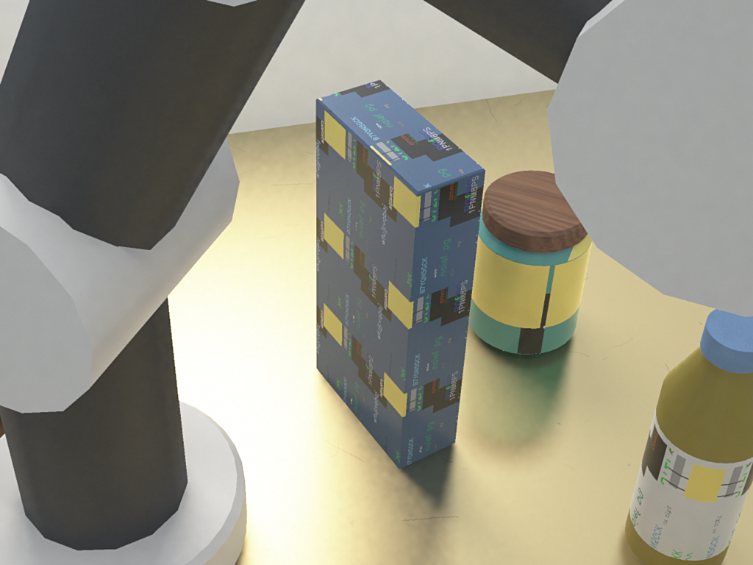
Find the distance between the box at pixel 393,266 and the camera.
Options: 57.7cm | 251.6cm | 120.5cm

57.7cm

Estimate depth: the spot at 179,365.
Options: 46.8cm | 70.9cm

70.9cm

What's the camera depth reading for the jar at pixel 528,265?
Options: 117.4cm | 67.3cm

67.3cm

